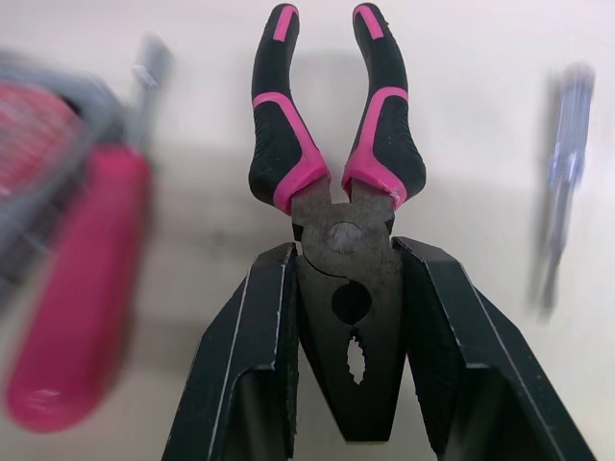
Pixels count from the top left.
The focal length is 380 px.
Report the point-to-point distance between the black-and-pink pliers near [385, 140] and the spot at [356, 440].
74 mm
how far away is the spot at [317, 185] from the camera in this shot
96 mm
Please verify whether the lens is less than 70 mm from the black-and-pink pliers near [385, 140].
no
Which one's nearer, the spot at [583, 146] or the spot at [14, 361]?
the spot at [14, 361]
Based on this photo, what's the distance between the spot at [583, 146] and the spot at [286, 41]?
136 mm
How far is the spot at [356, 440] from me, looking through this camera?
76 mm
